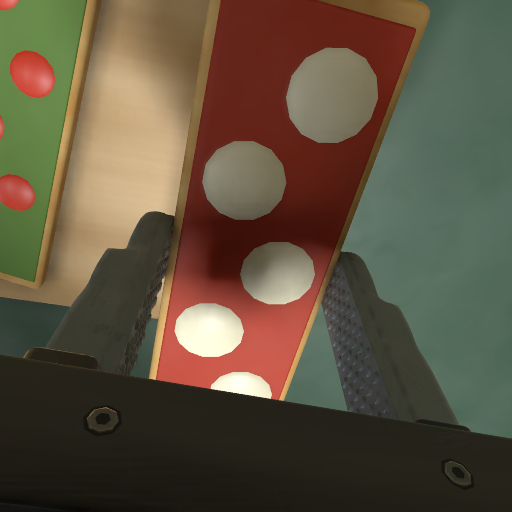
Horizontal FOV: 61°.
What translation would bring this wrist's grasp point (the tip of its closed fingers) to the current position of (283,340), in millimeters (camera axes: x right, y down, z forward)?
(12, 31, 6)

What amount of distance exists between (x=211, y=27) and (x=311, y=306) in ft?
0.302

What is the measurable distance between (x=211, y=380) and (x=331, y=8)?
13.1 cm

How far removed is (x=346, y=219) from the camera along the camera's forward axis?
0.447 feet

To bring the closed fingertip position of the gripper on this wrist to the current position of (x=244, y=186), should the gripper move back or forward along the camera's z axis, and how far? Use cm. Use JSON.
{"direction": "back", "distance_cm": 2.4}

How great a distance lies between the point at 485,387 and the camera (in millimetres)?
315

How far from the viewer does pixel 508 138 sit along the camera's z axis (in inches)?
8.96

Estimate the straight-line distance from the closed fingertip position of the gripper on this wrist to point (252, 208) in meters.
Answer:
0.025

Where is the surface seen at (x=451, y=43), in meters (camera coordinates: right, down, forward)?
(0.093, -0.101, 0.205)

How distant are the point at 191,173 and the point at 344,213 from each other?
0.048 meters

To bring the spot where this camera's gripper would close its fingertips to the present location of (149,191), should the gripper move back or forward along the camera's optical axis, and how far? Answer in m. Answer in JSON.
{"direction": "forward", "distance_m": 0.072}

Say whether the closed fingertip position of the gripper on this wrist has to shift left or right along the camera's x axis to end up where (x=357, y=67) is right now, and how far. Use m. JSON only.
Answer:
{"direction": "right", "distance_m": 0.028}

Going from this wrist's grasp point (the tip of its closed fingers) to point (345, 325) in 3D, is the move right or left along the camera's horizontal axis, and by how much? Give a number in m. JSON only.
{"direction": "right", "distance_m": 0.028}

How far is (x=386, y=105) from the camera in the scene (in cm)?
11.9

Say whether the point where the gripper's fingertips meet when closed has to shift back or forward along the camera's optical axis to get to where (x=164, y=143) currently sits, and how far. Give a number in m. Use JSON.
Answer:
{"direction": "forward", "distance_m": 0.060}

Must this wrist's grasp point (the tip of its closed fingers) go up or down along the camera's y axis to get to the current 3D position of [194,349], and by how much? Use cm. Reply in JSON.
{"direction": "down", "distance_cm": 3.4}

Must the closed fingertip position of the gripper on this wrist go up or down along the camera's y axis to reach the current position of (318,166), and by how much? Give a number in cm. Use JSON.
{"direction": "up", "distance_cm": 2.7}

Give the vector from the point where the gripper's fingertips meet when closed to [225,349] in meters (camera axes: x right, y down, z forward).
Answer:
(-0.009, 0.034, 0.007)

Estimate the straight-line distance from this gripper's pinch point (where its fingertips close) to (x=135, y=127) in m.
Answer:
0.101

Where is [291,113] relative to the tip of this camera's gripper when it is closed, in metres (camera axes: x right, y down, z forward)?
(0.012, -0.040, -0.034)
